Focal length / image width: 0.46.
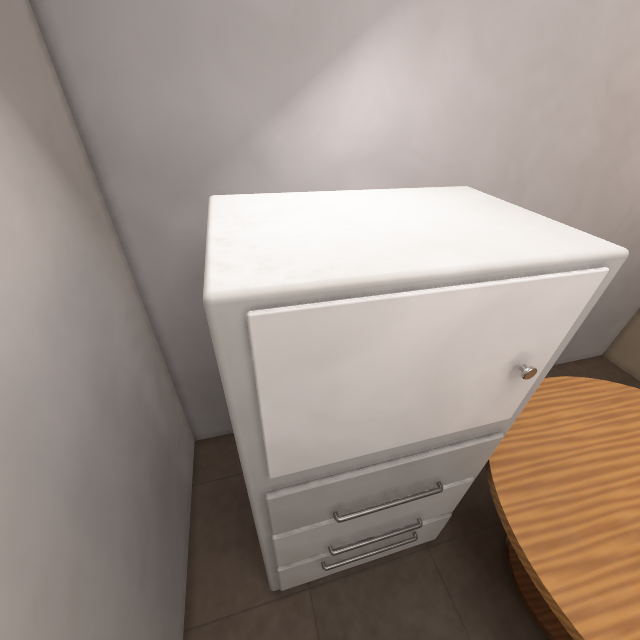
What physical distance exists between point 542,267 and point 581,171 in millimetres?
1414

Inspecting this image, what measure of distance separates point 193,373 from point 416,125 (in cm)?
151.9

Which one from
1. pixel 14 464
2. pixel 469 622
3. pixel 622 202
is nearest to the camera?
pixel 14 464

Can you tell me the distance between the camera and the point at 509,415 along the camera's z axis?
0.90m

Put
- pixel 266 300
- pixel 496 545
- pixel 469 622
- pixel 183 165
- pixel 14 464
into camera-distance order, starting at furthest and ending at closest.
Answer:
pixel 496 545
pixel 469 622
pixel 183 165
pixel 14 464
pixel 266 300

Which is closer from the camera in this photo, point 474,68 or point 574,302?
point 574,302

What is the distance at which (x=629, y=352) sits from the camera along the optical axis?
2508mm

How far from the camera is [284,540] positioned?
38.77 inches

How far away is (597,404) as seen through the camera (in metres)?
1.35

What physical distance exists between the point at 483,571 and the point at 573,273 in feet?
5.10

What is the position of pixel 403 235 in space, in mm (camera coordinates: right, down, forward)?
(175, -177, 641)

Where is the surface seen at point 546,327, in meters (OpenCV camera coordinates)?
(0.503, 0.017, 0.678)

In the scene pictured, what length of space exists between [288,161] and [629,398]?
1804mm

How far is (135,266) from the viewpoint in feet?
3.95

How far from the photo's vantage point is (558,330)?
69.8cm

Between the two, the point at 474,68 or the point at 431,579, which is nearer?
the point at 474,68

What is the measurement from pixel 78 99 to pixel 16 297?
2.235 feet

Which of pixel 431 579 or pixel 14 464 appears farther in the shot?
pixel 431 579

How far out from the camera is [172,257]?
1.22 meters

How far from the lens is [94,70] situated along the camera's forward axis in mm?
862

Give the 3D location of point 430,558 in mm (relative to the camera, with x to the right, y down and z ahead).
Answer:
(533, 1151, 1474)

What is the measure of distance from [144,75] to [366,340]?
1.02 m

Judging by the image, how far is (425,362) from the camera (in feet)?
2.08
